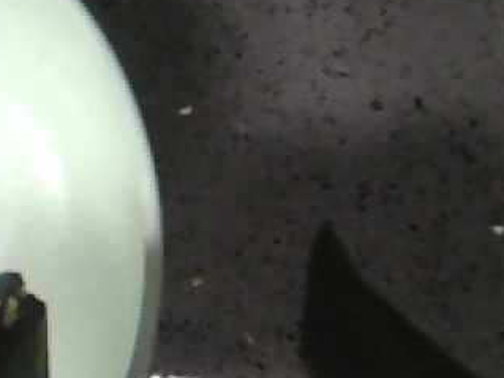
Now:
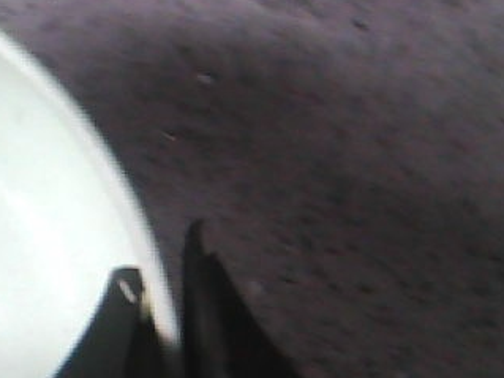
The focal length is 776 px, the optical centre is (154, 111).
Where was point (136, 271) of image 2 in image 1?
on the gripper
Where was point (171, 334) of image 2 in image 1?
on the gripper
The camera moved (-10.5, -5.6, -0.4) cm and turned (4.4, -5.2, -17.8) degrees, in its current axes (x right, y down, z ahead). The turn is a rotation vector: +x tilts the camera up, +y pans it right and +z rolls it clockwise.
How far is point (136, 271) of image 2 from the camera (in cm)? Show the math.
Same point in image 1: it moves with the camera, so can't triangulate
Estimated depth ≈ 10.9 cm
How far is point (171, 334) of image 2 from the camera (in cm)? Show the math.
Same point in image 1: it moves with the camera, so can't triangulate
Estimated depth ≈ 9.7 cm
